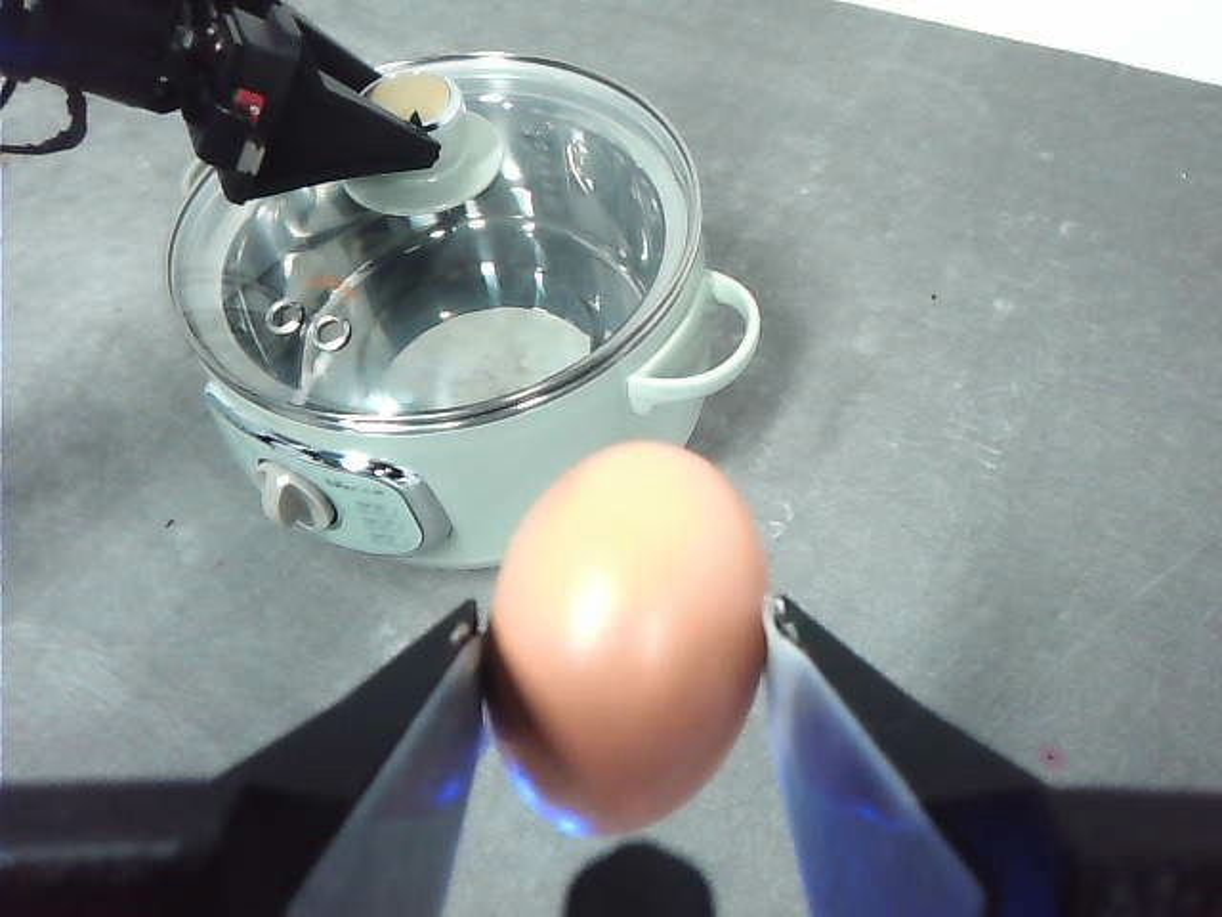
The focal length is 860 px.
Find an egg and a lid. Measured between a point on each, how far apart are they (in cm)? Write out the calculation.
Egg: at (625, 625), depth ~ 10.9 cm
Lid: at (451, 295), depth ~ 51.6 cm
Offset in the image plane ~ 15.7 cm
Depth offset = 51.6 - 10.9 = 40.7 cm
Total distance = sqrt(offset in the image plane**2 + depth offset**2) = sqrt(15.7**2 + 40.7**2) = 43.6 cm
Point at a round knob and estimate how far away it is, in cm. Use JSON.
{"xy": [294, 501], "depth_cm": 36.9}
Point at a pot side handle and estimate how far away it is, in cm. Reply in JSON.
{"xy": [652, 390], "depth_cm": 35.3}
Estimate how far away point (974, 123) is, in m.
0.618
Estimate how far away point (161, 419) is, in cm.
50.9
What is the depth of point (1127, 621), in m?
0.408
